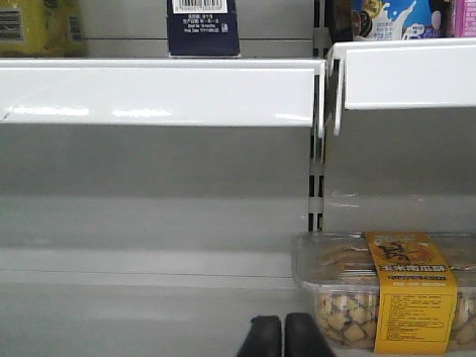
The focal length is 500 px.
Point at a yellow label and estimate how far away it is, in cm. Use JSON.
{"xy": [416, 278], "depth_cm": 48.0}
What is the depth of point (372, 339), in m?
0.515
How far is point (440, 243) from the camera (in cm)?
57.7
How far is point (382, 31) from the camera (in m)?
0.368
